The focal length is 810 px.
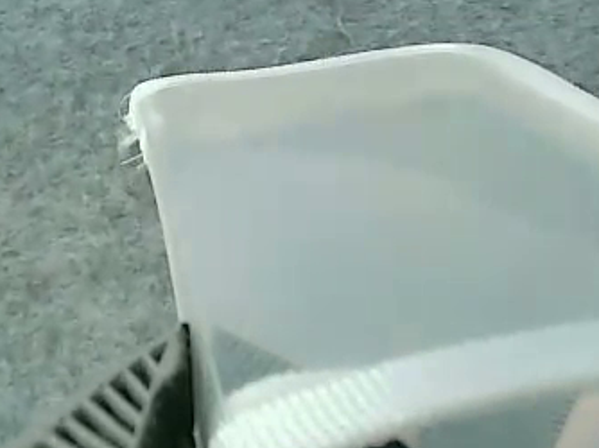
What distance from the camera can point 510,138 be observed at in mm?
259

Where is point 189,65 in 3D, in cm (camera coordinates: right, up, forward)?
(-4.0, 5.8, 29.4)

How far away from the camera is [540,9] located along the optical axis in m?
0.294

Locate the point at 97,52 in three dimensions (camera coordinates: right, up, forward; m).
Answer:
(-0.076, 0.064, 0.301)

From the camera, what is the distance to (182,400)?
119 millimetres

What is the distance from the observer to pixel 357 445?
3.91 inches

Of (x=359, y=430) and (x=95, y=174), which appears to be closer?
(x=359, y=430)

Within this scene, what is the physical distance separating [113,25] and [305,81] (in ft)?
0.292

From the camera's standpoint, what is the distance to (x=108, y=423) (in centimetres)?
10.1

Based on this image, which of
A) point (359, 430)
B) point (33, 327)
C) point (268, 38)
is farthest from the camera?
point (268, 38)

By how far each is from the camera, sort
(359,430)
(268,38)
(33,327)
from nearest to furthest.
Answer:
(359,430) < (33,327) < (268,38)

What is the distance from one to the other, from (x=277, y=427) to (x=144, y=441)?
0.054 feet

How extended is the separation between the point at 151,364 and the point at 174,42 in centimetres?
20.5

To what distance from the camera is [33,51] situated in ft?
1.002

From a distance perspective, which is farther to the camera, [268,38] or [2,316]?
[268,38]

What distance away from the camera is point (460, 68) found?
0.279 meters

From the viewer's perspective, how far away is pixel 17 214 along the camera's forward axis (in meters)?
0.262

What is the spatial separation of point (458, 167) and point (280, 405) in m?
0.165

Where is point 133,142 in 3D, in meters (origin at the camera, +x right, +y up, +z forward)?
(-0.057, 0.028, 0.275)

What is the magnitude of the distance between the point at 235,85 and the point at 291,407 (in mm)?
176

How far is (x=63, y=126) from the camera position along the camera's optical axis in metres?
0.282

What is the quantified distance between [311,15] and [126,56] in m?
0.071
